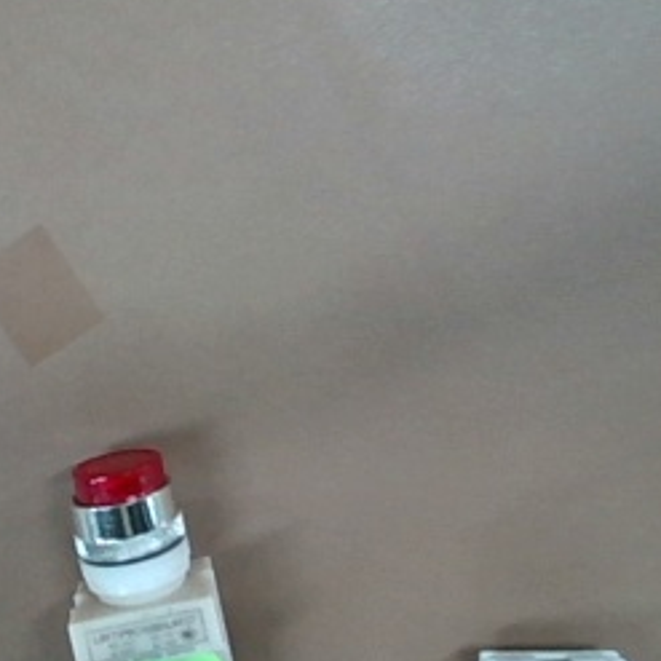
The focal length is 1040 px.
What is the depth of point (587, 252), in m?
0.269
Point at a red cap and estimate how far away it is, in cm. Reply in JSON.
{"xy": [113, 477], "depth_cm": 25.4}
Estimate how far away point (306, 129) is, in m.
0.264
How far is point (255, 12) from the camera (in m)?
0.260
